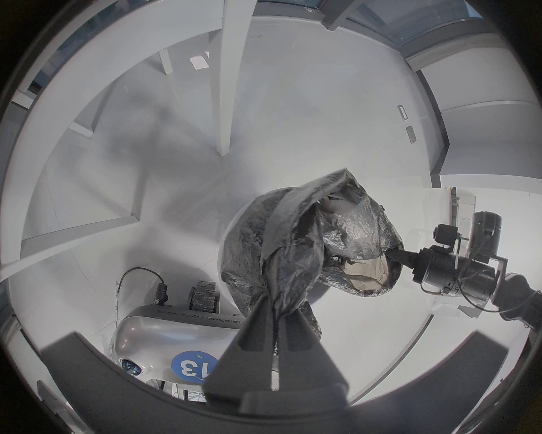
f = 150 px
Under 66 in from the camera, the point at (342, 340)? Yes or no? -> Yes
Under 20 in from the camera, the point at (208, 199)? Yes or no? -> Yes
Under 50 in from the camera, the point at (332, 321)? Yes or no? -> Yes
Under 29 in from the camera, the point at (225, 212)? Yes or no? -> Yes
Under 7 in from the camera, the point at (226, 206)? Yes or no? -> No
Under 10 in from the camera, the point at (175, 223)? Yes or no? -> No
